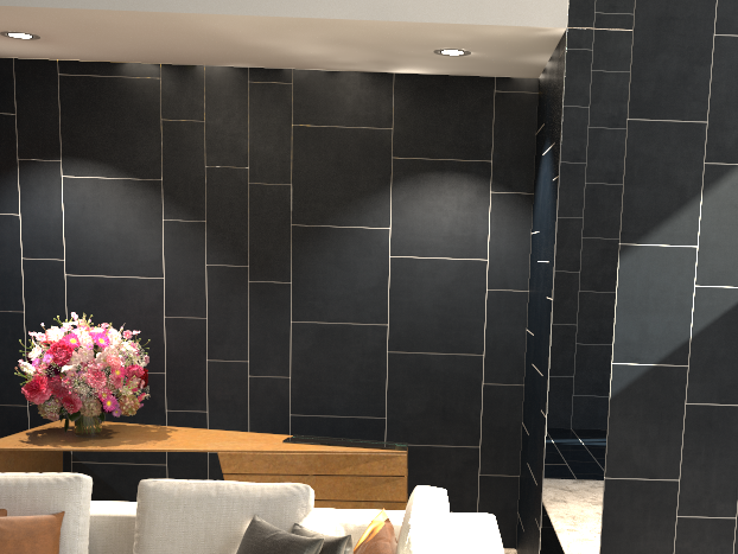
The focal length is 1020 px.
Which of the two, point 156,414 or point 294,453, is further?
point 156,414

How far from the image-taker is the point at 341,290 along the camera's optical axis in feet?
20.3

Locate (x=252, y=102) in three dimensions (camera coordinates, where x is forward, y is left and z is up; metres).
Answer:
(6.19, 0.66, 0.97)

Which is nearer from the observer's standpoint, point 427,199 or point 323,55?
point 323,55

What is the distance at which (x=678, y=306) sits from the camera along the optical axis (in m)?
4.77

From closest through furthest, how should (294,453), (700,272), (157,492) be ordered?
(157,492) < (700,272) < (294,453)

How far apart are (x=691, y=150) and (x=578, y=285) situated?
0.79 metres

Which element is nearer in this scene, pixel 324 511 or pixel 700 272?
pixel 324 511

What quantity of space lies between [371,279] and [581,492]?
6.45 ft

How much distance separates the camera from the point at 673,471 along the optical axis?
4784 mm

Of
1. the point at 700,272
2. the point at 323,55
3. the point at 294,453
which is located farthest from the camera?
the point at 323,55

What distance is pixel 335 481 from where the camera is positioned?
5370 millimetres

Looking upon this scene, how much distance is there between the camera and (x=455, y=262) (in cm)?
613

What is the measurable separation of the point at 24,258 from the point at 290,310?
158cm

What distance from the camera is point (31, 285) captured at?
248 inches

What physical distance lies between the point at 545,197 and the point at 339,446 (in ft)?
5.59

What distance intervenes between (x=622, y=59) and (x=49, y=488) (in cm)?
309

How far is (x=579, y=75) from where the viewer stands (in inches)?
189

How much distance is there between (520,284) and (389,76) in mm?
1397

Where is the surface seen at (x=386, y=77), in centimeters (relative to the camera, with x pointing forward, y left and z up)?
(614, -11, 112)

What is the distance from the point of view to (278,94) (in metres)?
6.18

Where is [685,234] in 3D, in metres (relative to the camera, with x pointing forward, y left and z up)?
(4.76, -1.47, 0.20)

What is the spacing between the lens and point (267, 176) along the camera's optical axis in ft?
20.3
